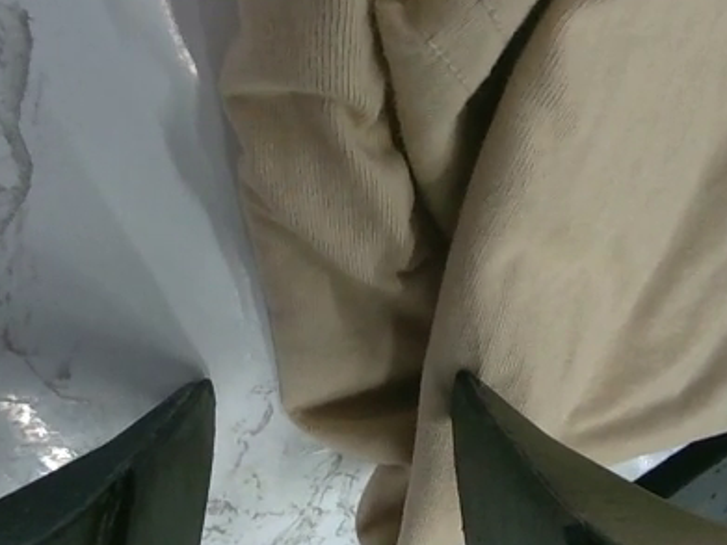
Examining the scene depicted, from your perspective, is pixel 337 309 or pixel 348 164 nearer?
pixel 348 164

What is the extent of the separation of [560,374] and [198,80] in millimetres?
107

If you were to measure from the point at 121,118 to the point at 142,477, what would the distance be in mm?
53

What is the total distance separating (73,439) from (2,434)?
0.54 inches

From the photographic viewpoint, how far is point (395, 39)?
3.81 inches

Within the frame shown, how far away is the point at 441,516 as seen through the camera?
166 mm

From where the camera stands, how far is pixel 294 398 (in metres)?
0.162

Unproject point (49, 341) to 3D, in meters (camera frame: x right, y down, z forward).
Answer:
(-0.054, 0.012, 0.124)

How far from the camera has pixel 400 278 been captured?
0.138 m

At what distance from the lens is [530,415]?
0.566ft

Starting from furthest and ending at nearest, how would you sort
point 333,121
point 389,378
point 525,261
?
point 389,378
point 525,261
point 333,121

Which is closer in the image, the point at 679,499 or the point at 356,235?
the point at 356,235

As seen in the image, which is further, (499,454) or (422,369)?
(422,369)

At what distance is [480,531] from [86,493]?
0.212 feet

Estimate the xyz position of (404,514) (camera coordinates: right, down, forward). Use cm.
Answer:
(0.9, 5.4, 16.2)

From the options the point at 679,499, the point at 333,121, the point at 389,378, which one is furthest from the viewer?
the point at 679,499

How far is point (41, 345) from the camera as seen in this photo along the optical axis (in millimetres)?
123

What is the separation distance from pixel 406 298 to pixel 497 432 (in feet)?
0.130

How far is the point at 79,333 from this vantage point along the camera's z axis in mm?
126

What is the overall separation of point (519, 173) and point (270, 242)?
0.146 ft

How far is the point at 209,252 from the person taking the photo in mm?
132

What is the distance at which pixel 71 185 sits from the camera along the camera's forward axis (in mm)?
111

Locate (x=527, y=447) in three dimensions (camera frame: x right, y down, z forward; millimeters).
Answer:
(23, 25, 105)
